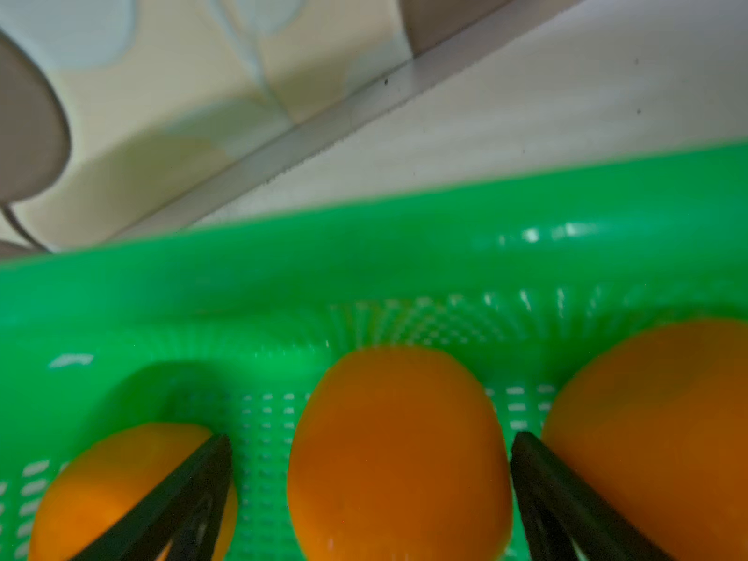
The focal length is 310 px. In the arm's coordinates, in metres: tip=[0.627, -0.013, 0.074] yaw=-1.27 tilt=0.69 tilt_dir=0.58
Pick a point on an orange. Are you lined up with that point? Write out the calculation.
Orange: pixel (397, 466)
Spot straight below the gripper: (369, 454)
Gap right in the image ≈ 0.009 m
Gap up in the image ≈ -0.001 m
Image right, in the arm's axes = (cos(yaw), sin(yaw)) = (cos(-1.27), sin(-1.27)) = (0.296, -0.955)
Image up, in the arm's axes = (-sin(yaw), cos(yaw)) = (0.955, 0.296)
Move = gap right × image right + gap up × image up = 0.009 × (0.296, -0.955) + (-0.001) × (0.955, 0.296) = (0.002, -0.009) m
Goal = tip + move = (0.627, -0.013) + (0.002, -0.009) = (0.629, -0.022) m
Distance to move = √(0.002² + (-0.009)²) = 0.009 m
Lined up (within 0.02 m)? 0.009 < 0.02, so yes
